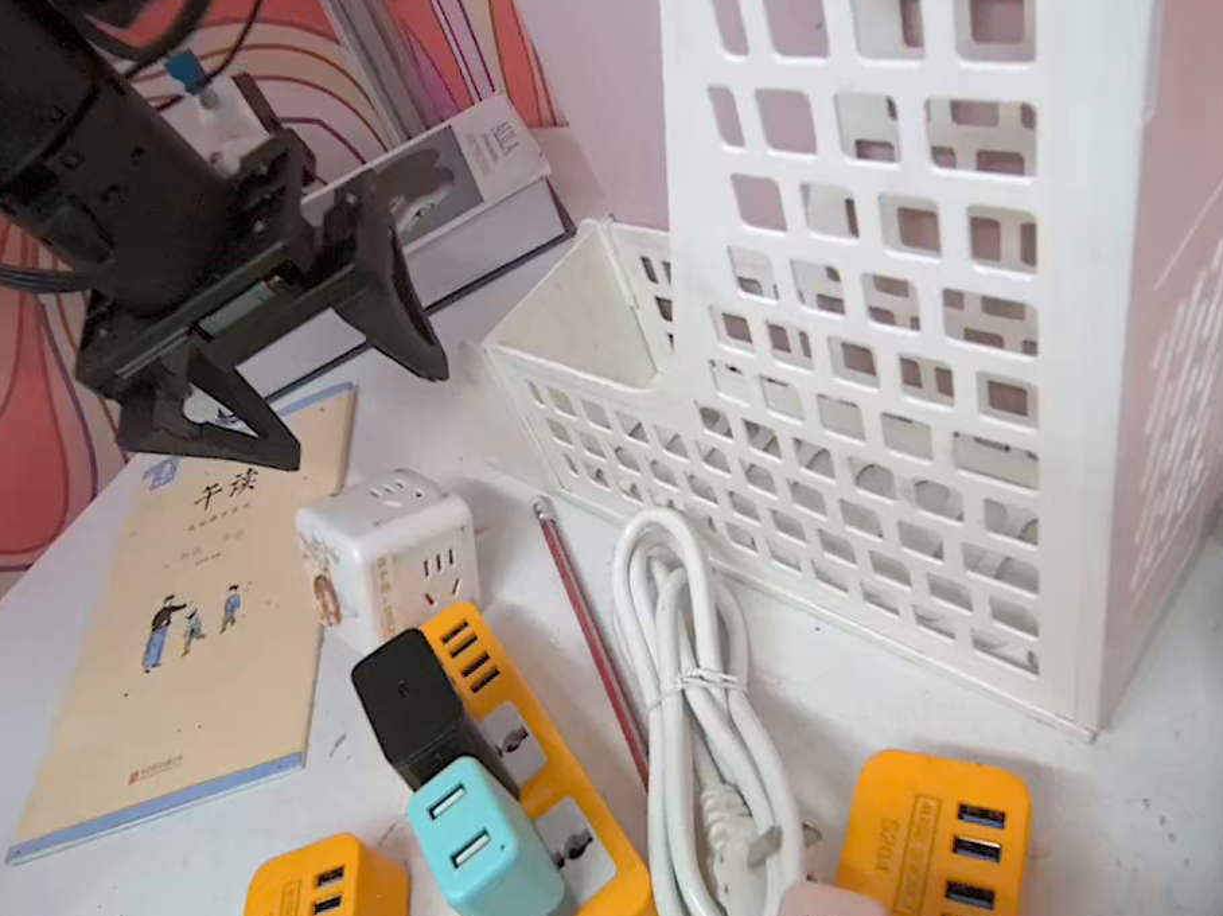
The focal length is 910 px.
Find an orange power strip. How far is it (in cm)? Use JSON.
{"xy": [934, 853], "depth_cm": 25.9}
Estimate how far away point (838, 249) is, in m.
0.222
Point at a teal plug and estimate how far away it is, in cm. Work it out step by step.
Location: (494, 870)
Edges: (441, 891), (535, 829)
Size in the image = √((535 - 441)² + (891 - 829)²) = 113 px
Physical size ≈ 3.0 cm
Depth = focal length · physical size / size in the image = 910 · 3.0 / 113 = 24.2 cm
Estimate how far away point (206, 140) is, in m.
0.375
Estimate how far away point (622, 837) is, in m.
0.291
